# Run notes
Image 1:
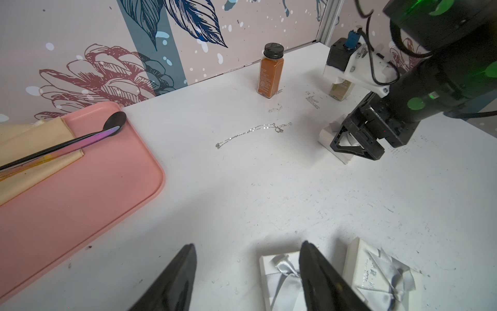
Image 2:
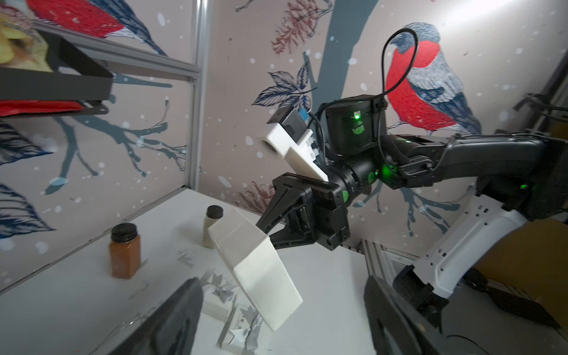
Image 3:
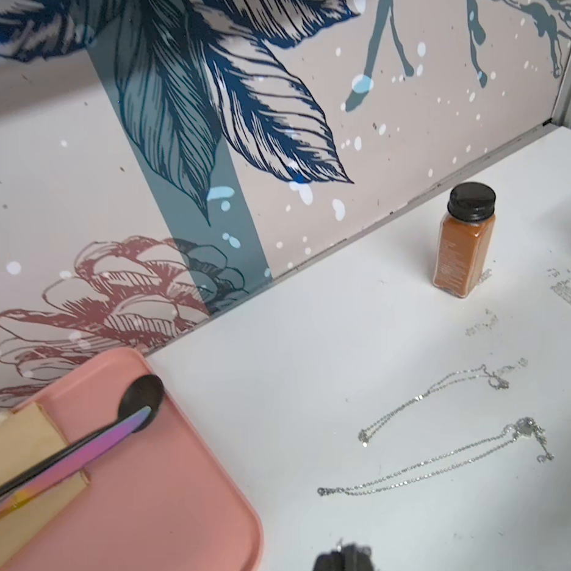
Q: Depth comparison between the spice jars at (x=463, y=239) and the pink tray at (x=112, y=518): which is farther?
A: It's the spice jars.
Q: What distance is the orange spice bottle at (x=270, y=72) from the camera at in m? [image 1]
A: Maybe 0.394 m.
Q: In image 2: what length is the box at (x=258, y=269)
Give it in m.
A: Somewhere around 0.097 m.
